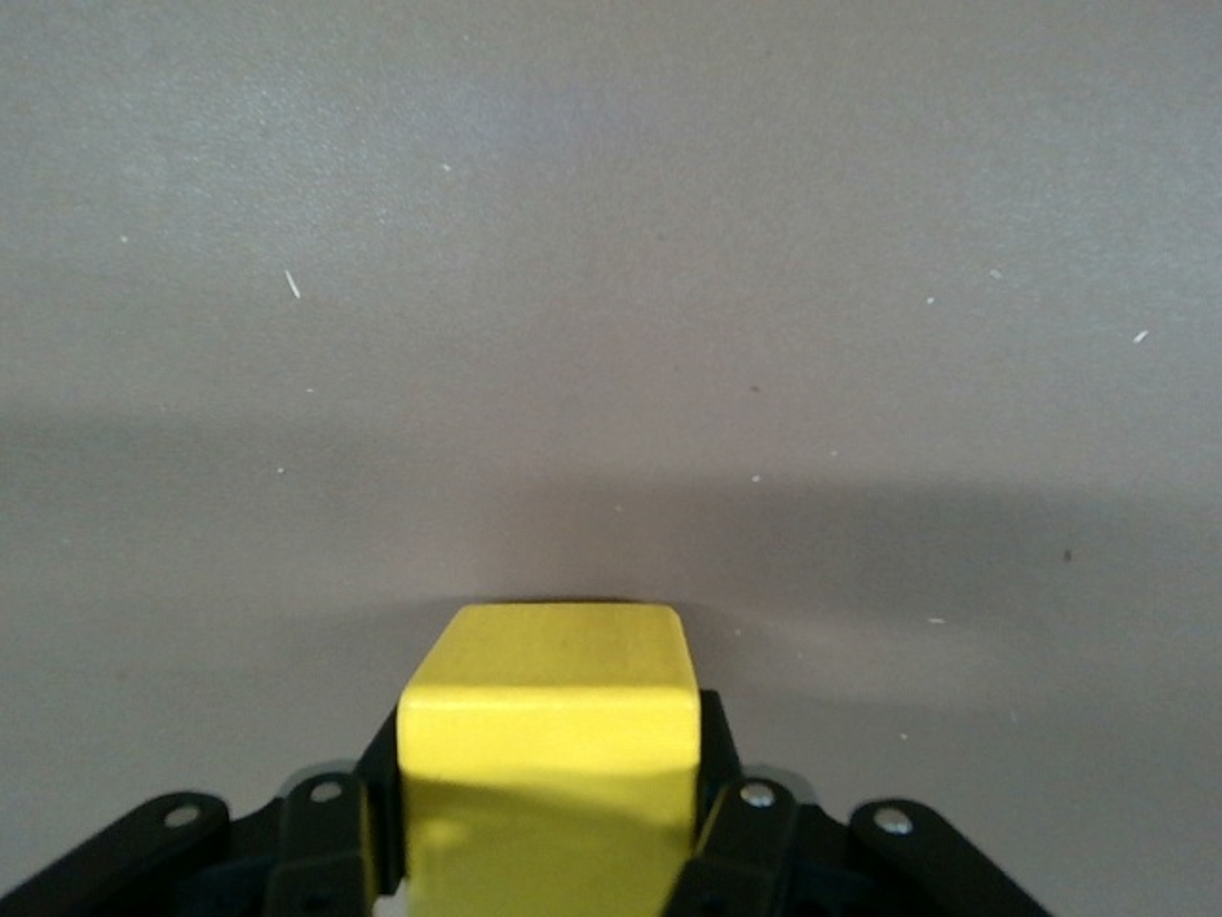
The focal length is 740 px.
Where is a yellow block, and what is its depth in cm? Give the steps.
Position in the image: (548, 717)
Endpoints: (400, 760), (697, 760)
Apparent span = 697 − 400 = 297 px
True span ≈ 4.9 cm
Depth = focal length × true span ÷ apparent span = 740 × 4.9 ÷ 297 = 12.2 cm
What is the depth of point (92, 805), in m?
0.18
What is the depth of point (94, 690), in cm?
18.0
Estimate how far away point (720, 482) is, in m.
0.17
